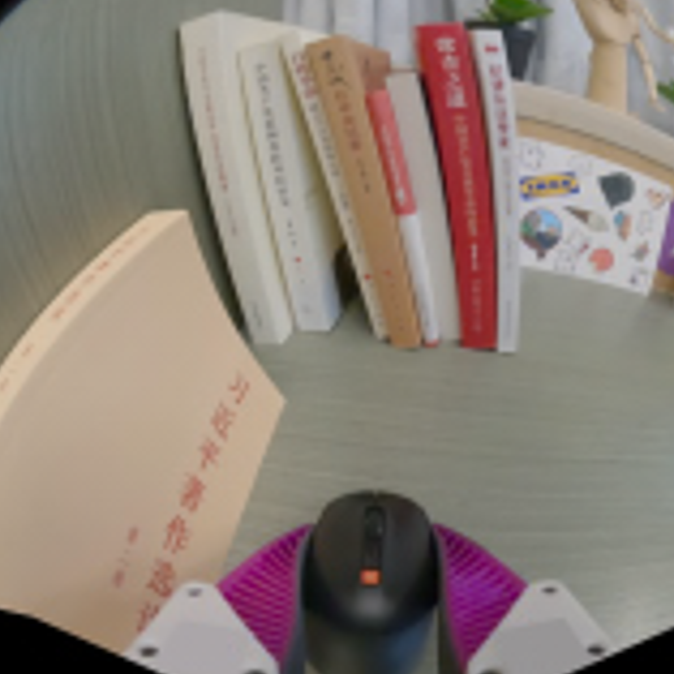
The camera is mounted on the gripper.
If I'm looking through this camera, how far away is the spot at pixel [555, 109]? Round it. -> That's 28 cm.
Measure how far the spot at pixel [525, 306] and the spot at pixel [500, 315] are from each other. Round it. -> 9 cm or so.
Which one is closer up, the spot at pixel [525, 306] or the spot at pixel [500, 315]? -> The nearer one is the spot at pixel [500, 315].
